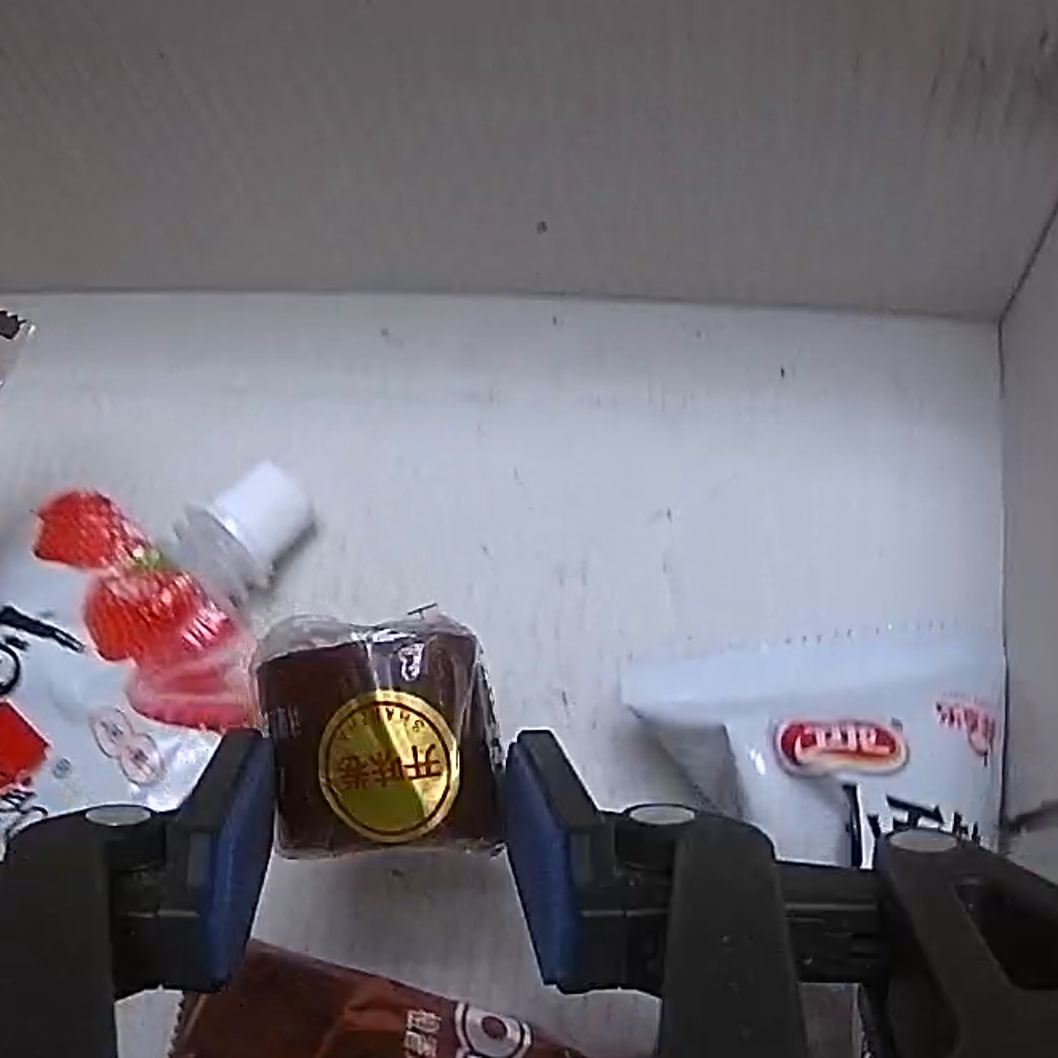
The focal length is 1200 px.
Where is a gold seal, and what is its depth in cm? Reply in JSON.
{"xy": [386, 746], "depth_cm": 13.9}
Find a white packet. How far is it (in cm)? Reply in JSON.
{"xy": [831, 746], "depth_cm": 16.1}
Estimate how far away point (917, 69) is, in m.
0.157
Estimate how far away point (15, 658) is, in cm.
20.4
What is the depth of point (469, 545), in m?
0.225
